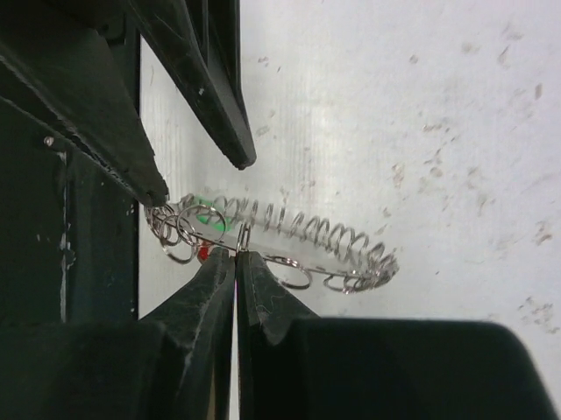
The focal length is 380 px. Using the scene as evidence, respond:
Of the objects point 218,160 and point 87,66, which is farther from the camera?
point 218,160

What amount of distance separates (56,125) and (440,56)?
1.082ft

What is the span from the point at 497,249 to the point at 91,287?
355 millimetres

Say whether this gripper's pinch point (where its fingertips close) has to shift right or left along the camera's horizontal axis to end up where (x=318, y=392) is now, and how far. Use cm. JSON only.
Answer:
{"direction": "right", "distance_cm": 2.1}

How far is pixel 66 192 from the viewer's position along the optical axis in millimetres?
318

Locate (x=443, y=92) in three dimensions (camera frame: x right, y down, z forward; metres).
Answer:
(0.140, -0.102, 0.343)

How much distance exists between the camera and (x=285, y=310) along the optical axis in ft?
0.278

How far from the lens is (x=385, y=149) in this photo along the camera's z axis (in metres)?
0.339

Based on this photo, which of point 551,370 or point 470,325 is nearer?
point 470,325

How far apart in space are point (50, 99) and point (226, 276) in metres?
0.074

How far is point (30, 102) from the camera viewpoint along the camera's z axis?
4.03 inches

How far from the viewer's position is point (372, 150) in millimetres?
338

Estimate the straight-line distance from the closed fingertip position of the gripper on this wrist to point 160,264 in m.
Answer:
0.201

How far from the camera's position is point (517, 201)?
13.67 inches

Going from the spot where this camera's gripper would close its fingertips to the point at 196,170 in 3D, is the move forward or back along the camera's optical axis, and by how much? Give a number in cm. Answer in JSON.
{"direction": "forward", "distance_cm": 18.0}

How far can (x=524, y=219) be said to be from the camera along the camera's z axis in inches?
13.68

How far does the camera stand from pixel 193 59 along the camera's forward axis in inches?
4.01

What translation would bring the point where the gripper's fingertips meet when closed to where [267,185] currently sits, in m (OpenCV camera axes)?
(0.006, -0.039, 0.184)

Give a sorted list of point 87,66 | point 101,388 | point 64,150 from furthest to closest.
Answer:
point 64,150 > point 87,66 > point 101,388

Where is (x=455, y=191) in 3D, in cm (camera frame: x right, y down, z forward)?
(15.0, -1.6, 34.3)

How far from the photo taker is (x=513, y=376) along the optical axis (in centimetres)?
3.3

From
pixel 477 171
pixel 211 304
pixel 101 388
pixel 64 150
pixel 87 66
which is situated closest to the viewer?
pixel 101 388

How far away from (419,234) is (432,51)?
15.9 centimetres

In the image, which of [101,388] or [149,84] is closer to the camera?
[101,388]

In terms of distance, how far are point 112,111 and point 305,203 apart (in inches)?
8.83

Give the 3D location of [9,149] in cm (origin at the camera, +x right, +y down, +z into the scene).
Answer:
(-24.1, -5.4, 31.4)

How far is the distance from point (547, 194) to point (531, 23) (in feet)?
0.489
